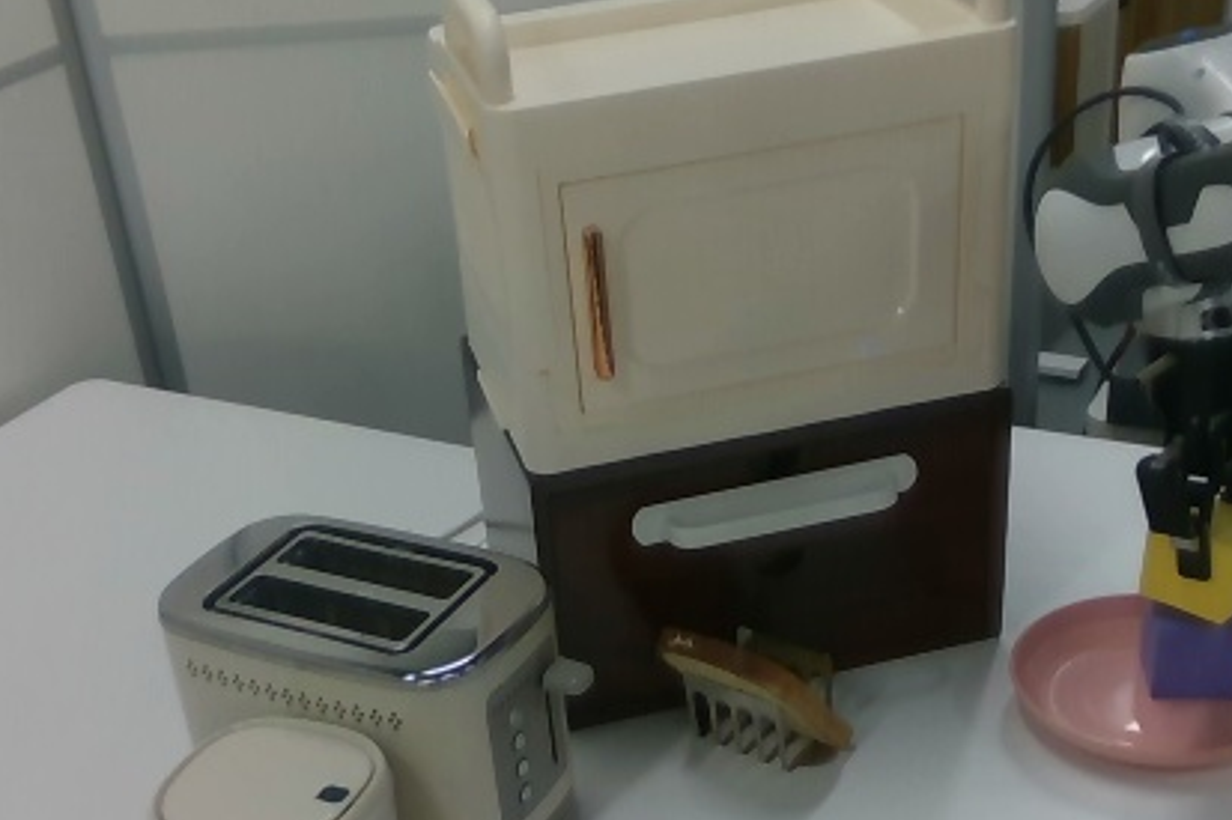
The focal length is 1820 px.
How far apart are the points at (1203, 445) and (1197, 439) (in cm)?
0.9
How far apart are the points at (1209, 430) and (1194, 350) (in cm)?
6.4
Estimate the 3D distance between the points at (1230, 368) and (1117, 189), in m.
0.231
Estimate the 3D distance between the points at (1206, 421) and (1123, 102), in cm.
21.5
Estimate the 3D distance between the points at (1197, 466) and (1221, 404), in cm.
5.0
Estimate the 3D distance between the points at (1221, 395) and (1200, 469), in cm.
5.9
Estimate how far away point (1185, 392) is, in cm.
116.2
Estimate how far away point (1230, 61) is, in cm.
104.6
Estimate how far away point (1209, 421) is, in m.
1.180
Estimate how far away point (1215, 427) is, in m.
1.186
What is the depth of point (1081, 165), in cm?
101.4
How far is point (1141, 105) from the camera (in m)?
1.082
